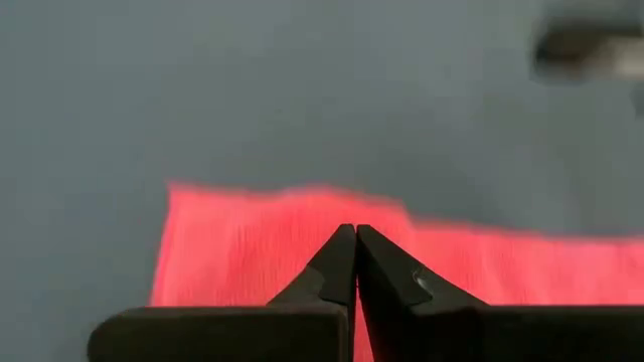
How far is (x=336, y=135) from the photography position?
0.515ft

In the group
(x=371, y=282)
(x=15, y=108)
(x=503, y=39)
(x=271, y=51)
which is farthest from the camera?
(x=503, y=39)

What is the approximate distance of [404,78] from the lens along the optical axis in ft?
0.603

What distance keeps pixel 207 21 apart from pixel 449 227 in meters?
0.153

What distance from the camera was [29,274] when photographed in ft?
0.333

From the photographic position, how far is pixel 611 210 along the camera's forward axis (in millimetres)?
205

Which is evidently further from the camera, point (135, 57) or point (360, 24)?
point (360, 24)

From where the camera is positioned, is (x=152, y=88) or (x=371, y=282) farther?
(x=152, y=88)

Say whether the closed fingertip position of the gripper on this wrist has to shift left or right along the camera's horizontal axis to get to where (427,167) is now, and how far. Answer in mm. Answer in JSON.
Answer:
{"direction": "right", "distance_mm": 43}

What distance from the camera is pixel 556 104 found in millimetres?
223

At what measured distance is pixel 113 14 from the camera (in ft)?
0.453

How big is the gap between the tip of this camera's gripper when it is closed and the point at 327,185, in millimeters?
43

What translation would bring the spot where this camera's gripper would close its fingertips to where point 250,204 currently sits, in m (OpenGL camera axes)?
(-0.041, 0.011, -0.024)

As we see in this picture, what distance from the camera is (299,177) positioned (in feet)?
0.471

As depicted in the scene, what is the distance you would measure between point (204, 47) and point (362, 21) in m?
0.092

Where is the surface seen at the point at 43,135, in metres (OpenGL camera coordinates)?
(-0.100, 0.017, -0.115)

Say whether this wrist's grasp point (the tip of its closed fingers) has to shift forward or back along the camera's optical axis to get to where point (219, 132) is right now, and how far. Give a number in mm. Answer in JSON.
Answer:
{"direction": "forward", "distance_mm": 29}

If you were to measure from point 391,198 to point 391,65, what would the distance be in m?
0.079

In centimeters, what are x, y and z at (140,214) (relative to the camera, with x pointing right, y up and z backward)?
(-6.7, -1.1, -11.8)

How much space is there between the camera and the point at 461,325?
3.9cm

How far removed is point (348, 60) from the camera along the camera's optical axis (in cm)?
17.5

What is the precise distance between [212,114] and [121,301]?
7.9 cm

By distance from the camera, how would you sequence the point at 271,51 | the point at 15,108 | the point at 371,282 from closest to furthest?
the point at 371,282 < the point at 15,108 < the point at 271,51

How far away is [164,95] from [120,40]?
3.0 centimetres

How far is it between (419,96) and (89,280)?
0.566 feet

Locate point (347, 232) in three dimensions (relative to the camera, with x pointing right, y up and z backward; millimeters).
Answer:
(7, -15, -99)
